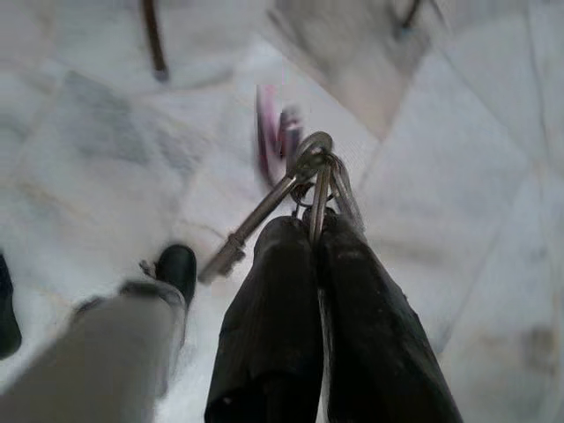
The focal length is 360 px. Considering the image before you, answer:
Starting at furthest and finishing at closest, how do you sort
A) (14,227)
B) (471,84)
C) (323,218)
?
(471,84) → (14,227) → (323,218)

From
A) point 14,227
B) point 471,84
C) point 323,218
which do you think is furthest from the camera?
point 471,84

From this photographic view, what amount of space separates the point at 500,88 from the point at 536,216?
0.304 m

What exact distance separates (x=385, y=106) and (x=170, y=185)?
17.70 inches

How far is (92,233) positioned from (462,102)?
789 millimetres

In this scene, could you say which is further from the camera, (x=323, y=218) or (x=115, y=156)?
(x=115, y=156)

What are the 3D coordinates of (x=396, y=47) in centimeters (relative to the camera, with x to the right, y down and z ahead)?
(23.6, -32.3, 72.7)

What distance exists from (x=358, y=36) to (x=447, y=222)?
42.8 cm

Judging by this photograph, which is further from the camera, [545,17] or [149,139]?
[545,17]

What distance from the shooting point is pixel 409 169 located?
736 mm

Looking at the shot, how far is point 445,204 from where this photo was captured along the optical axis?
29.90 inches

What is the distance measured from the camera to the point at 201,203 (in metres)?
0.658

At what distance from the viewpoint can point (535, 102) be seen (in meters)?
0.826

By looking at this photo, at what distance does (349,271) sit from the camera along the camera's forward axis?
66 mm

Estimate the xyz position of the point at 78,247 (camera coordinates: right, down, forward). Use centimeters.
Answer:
(-35.3, 7.3, 62.3)

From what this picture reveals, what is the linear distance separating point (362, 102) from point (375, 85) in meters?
0.047

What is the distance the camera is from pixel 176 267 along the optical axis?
1.999 ft

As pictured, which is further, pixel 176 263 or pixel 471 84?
pixel 471 84

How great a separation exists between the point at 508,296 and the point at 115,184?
875 mm

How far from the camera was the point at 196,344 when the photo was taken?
657 mm

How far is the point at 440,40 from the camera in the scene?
759 millimetres

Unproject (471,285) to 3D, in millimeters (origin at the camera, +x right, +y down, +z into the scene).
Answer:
(426, 181, 795)

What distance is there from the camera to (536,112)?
2.707 feet
